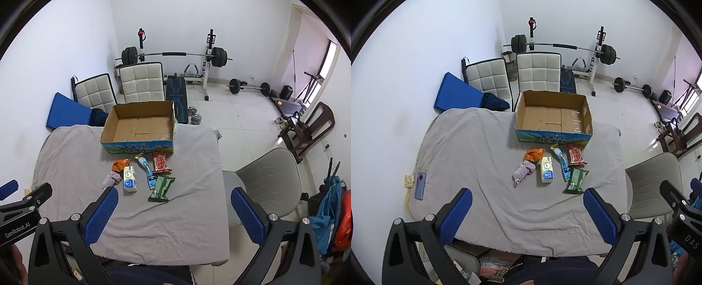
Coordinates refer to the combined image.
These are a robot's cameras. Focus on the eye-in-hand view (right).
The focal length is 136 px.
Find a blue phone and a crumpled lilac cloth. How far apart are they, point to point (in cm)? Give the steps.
Blue phone: at (421, 186), depth ~ 53.1 cm
Crumpled lilac cloth: at (523, 172), depth ~ 52.4 cm
Gap across the image ~ 56.0 cm
Depth gap = 53.1 - 52.4 = 0.7 cm
Distance = sqrt(gap across the image**2 + depth gap**2) = sqrt(56.0**2 + 0.7**2) = 56.0 cm
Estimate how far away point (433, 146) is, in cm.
62.5
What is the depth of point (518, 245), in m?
0.407
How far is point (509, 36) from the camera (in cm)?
153.1
